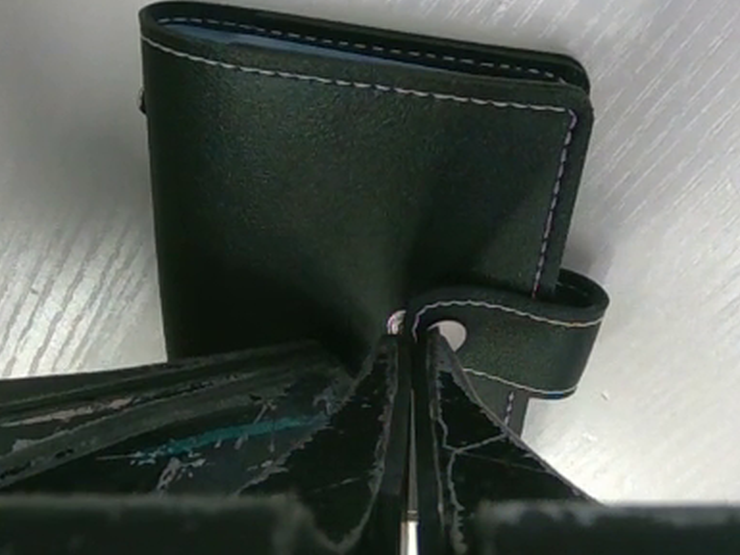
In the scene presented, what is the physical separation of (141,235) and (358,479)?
4.20 inches

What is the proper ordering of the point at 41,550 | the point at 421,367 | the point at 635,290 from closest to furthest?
the point at 41,550 → the point at 421,367 → the point at 635,290

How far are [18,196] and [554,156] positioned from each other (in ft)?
0.368

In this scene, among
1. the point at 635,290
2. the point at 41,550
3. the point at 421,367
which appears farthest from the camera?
the point at 635,290

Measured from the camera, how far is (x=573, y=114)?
131 mm

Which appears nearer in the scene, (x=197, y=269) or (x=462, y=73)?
(x=462, y=73)

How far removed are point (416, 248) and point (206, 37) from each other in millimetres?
50

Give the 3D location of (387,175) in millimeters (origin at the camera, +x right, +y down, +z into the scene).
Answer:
(3, -17, 139)

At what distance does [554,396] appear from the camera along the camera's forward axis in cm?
16.0

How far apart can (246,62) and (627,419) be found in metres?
0.106

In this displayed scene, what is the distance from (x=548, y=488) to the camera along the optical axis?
0.264ft

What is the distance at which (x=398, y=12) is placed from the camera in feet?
0.447

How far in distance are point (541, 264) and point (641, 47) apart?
4.0 cm

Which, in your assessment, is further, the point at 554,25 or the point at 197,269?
the point at 197,269

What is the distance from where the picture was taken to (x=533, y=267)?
14.4cm

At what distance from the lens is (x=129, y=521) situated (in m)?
0.035

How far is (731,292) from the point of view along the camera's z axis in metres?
0.152

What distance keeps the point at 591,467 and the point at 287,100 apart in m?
0.106

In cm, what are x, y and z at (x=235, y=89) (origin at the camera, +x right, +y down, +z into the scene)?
(-2.2, -3.1, 13.6)

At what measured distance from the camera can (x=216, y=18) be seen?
141mm

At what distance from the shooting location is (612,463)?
0.182 m

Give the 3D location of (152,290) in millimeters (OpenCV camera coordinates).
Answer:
(-47, 3, 184)
